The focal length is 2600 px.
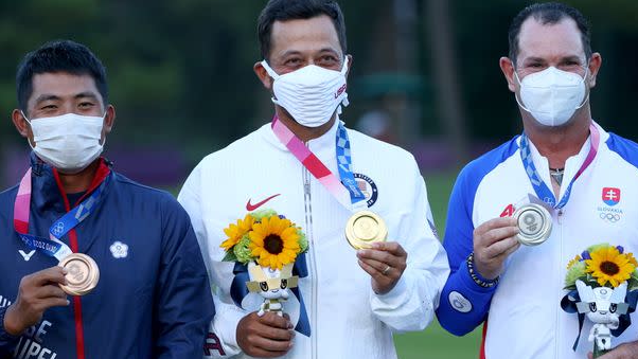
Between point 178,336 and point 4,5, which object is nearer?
point 178,336

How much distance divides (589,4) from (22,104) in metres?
60.2

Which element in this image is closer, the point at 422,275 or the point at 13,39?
the point at 422,275

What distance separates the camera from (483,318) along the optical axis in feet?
35.0

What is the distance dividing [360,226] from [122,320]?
37.2 inches

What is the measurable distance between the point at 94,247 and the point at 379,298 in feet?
3.56

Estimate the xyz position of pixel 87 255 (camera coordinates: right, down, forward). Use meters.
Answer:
(-0.84, 0.28, 9.40)

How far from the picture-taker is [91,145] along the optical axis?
32.3ft

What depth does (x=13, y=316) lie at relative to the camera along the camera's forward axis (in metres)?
9.12

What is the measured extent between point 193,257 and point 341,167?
0.86 metres

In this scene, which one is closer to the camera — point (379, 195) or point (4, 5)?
point (379, 195)

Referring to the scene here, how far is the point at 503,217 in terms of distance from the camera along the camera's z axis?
32.2 ft

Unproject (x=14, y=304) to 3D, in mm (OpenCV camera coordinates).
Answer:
(-1078, 443, 9198)

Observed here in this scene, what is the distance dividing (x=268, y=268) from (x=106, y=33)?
65.9 m

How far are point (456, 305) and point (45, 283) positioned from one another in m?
2.08

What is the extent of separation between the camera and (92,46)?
182 ft

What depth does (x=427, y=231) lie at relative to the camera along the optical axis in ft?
34.0

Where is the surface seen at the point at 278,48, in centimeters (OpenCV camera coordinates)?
(-17, -54, 1062)

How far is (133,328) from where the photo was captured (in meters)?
9.59

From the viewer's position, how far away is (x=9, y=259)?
9635mm

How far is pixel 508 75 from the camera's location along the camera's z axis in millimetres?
10927
